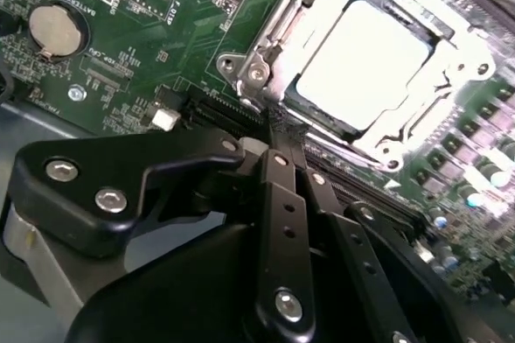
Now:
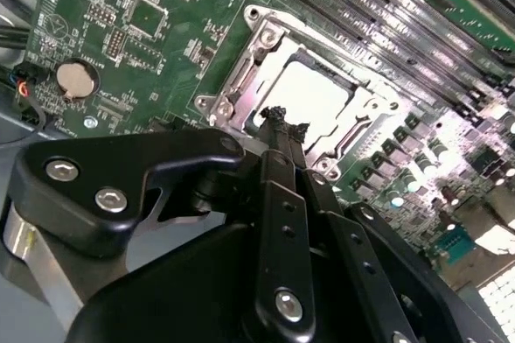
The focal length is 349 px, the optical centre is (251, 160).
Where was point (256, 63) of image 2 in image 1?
[305, 4]
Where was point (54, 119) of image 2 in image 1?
[28, 89]
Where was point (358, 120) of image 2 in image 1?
[435, 88]
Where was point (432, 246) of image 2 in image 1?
[507, 257]
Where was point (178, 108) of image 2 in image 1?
[195, 72]
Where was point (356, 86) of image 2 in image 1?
[437, 39]
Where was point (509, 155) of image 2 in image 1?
out of view
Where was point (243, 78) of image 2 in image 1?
[286, 26]
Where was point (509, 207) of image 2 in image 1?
out of view
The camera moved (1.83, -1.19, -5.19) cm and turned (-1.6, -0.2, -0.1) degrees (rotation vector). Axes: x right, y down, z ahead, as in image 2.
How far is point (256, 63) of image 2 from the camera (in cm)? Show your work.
Match in image 1: (305, 4)
Lens distortion: small
Without the rotation = (305, 4) rotated by (1.6, 0.2, 0.1) degrees = (307, -8)
Disparity in y = -8 - 63 = -71 px
Pixels from centre = -8 - 160 = -168 px
Depth = (focal length * move down - pixels from centre * move ahead) / disparity = (349 * (-1.19) - (-168) * (-5.19)) / (-71) = (-415.31 - 871.92) / (-71) = -1287.23 / (-71) = 18.1 cm
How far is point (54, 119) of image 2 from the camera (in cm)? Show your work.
Match in image 1: (28, 89)
Lens distortion: small
Without the rotation = (28, 89) rotated by (1.6, 0.2, 0.1) degrees = (28, 79)
Disparity in y = 79 - 119 = -40 px
Pixels from centre = 79 - 160 = -81 px
Depth = (focal length * move down - pixels from centre * move ahead) / disparity = (349 * (-1.19) - (-81) * (-5.19)) / (-40) = (-415.31 - 420.39) / (-40) = -835.7 / (-40) = 20.9 cm
